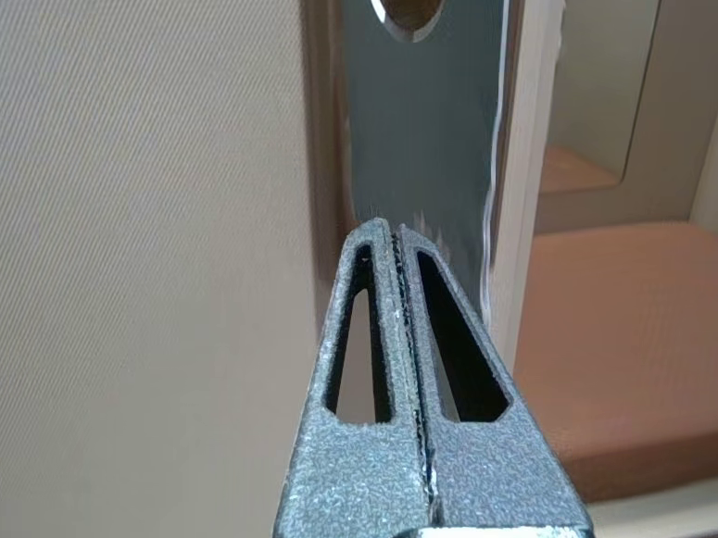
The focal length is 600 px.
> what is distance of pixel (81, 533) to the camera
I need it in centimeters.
30.0 centimeters.
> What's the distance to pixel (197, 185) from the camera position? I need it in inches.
9.0 inches.
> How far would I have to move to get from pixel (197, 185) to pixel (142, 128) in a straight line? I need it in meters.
0.029 meters.
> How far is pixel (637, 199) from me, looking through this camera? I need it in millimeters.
1030 millimeters.
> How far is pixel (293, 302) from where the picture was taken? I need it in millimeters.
267 millimeters.
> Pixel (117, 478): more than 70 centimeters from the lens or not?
No.
